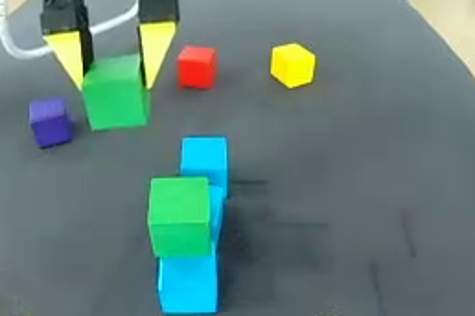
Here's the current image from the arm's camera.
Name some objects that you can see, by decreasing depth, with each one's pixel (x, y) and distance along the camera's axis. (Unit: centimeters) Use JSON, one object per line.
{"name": "red cube", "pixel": [197, 67], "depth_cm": 34.7}
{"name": "yellow cube", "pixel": [291, 65], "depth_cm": 34.3}
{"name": "purple cube", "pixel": [50, 124], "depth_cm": 30.3}
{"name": "blue cube", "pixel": [207, 157], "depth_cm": 25.3}
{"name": "blue cube", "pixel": [186, 285], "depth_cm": 19.5}

